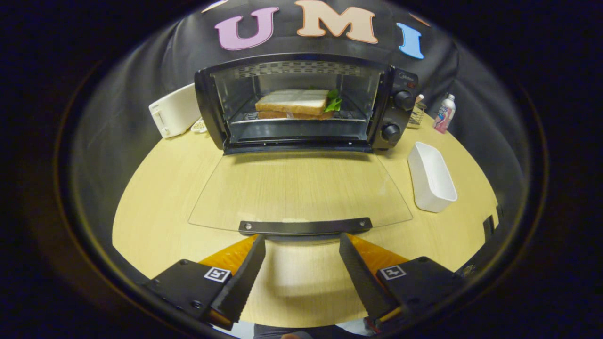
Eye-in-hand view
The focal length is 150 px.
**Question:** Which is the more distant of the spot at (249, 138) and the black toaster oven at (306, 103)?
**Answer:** the spot at (249, 138)

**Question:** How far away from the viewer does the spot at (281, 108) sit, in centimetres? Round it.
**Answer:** 23 cm

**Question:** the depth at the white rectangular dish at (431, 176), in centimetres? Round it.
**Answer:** 23 cm

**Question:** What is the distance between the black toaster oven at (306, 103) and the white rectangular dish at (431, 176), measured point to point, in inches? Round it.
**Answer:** 11 in

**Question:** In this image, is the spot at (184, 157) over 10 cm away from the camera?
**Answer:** yes

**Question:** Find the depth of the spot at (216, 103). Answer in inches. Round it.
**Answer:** 8 in

